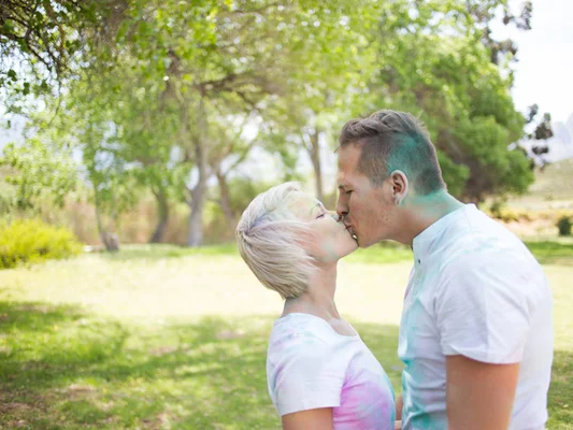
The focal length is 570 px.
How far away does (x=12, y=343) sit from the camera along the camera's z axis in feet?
21.0

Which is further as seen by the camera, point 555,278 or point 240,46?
point 240,46

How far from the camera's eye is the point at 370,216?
2.09m

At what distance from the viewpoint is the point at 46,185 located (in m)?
16.9

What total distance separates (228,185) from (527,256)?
30.0 m

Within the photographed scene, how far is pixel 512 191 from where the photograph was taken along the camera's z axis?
49.3 feet

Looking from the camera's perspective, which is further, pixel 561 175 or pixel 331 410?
pixel 561 175

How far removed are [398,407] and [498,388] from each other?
0.96 m

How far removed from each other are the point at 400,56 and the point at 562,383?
624 inches

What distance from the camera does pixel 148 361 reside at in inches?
267

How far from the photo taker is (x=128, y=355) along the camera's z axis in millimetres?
6934

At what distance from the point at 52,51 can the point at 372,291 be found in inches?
325

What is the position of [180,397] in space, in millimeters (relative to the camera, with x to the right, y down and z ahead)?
(-1048, 1796, 5609)

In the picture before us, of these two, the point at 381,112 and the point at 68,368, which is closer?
the point at 381,112

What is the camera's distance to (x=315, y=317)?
2.19m

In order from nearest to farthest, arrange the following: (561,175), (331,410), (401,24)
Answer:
(331,410) < (561,175) < (401,24)

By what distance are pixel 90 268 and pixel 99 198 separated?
705 cm

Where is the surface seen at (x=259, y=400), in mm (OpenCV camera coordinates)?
(-261, 1808, 5527)

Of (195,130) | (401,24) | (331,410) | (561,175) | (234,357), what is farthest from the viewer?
(195,130)

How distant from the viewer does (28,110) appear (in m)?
5.85

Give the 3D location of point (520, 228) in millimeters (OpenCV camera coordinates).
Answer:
(3615, 207, 8651)

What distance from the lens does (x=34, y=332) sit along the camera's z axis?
23.0 feet

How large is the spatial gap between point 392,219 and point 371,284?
34.4 feet
